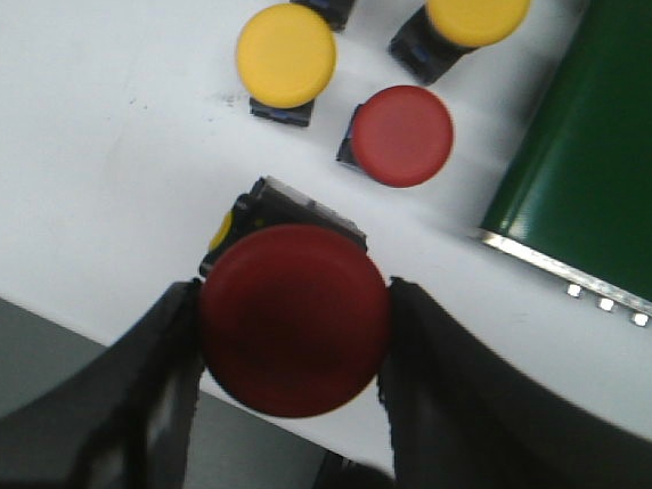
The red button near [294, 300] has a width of 1.5 in.
